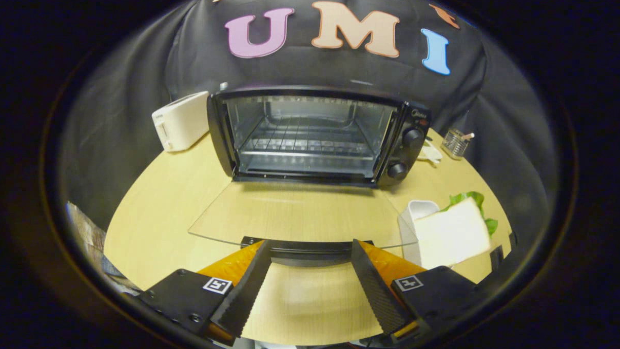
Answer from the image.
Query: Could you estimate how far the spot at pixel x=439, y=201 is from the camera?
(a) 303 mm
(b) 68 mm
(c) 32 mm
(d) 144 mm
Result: (a) 303 mm
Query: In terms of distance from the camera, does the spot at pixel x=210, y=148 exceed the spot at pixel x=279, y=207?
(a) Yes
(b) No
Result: (a) Yes
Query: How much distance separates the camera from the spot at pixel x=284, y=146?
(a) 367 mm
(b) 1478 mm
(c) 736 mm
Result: (a) 367 mm
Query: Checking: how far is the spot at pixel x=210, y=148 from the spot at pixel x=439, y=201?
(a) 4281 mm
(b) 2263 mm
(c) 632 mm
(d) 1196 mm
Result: (c) 632 mm
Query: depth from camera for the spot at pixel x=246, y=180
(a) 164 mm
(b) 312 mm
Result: (b) 312 mm
